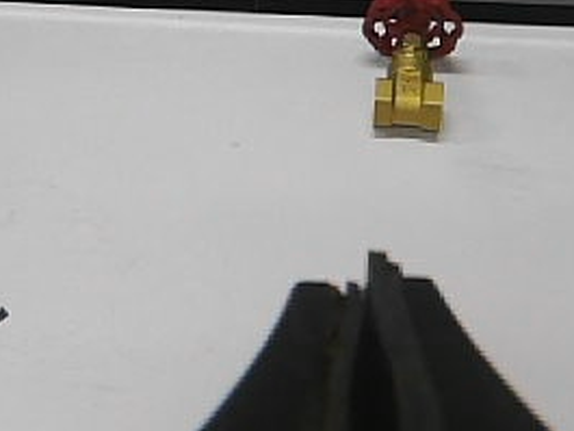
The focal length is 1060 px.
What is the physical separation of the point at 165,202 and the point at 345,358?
39.5cm

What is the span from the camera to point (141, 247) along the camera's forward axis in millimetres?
473

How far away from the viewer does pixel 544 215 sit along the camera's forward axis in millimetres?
483

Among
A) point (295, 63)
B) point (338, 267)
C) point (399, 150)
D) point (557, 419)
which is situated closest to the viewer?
point (557, 419)

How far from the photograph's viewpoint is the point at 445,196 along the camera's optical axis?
494 mm

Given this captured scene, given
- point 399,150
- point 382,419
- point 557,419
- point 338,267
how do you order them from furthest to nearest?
1. point 399,150
2. point 338,267
3. point 557,419
4. point 382,419

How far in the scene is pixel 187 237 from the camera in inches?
18.78

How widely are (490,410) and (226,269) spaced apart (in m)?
0.375

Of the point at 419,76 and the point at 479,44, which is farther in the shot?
the point at 479,44

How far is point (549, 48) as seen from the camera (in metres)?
0.577

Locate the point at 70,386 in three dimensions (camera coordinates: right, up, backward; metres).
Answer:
(-0.082, -0.064, -0.421)

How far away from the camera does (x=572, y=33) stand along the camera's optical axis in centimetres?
58.7

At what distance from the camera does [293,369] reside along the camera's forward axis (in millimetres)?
101

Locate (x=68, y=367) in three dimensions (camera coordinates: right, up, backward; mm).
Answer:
(-84, -58, -427)

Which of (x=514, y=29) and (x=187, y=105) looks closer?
(x=187, y=105)

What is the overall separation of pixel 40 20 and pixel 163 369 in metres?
0.260

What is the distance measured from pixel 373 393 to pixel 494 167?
405 mm

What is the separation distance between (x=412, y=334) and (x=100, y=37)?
50.6 centimetres

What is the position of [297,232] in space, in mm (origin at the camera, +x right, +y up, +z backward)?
(5, -8, -478)

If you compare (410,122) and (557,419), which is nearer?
(557,419)

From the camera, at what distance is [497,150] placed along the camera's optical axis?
1.692 feet

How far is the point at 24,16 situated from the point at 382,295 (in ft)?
1.718

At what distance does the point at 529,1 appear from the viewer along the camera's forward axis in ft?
1.954
